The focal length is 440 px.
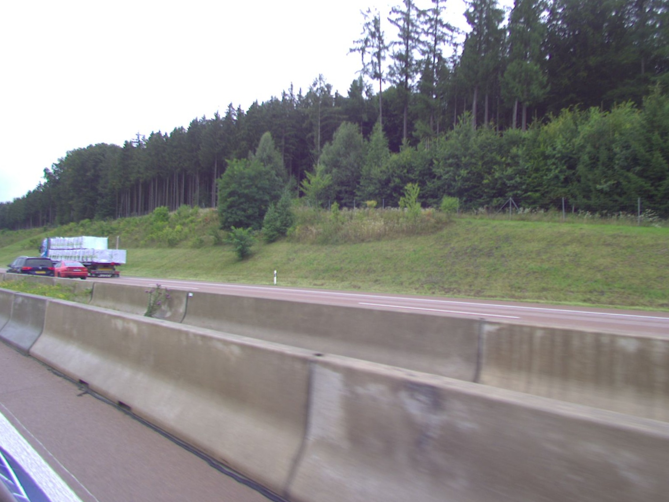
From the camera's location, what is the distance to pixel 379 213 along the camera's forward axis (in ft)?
144

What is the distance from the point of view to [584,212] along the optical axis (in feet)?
111

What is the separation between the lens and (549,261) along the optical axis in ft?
83.8

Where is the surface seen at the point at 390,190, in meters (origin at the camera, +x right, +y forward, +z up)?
(6.33, 49.00, 6.65)

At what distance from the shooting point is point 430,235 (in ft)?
118

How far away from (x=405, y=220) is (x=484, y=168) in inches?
352

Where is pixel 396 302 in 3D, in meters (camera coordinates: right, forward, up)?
(2.50, 17.43, -1.97)

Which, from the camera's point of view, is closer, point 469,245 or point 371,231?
point 469,245

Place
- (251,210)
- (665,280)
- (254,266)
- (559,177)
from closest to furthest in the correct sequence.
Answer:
(665,280) → (559,177) → (254,266) → (251,210)

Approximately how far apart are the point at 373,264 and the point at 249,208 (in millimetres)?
25891

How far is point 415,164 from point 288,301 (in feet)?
111

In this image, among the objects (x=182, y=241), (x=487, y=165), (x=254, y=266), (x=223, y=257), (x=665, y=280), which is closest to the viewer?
(x=665, y=280)

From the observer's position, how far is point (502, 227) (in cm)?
3279

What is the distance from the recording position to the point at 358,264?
35405mm

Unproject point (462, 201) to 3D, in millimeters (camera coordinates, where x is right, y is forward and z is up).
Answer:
(12292, 41523, 4639)

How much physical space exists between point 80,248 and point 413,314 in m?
40.8

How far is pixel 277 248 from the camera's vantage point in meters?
47.5

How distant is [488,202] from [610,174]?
11.2m

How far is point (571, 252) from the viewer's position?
25705mm

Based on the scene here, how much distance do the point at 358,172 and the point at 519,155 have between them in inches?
913

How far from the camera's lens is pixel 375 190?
50.6 metres

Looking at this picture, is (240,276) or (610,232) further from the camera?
(240,276)
